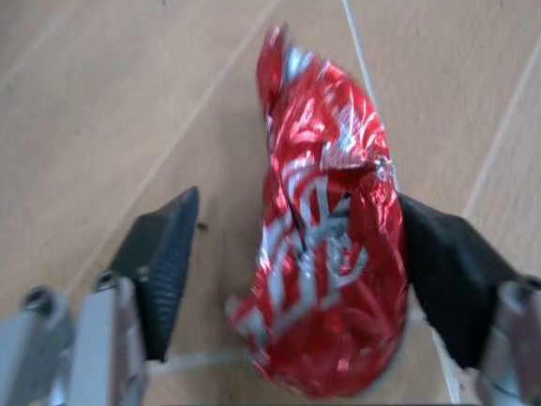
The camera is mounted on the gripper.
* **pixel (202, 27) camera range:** 21 cm
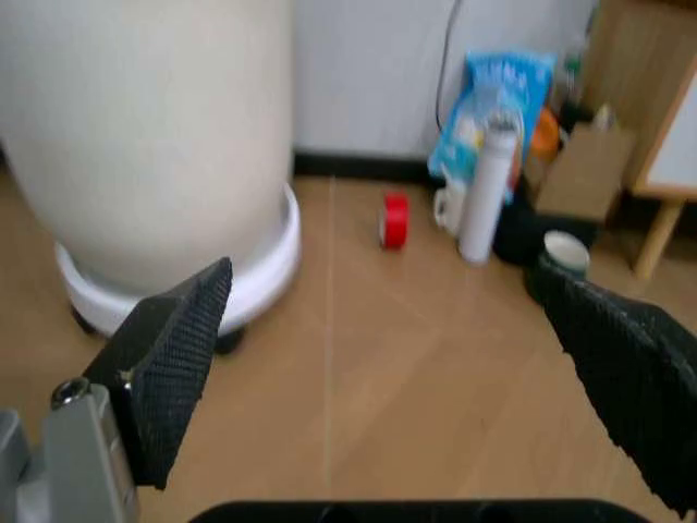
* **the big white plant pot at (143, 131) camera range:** 38 cm
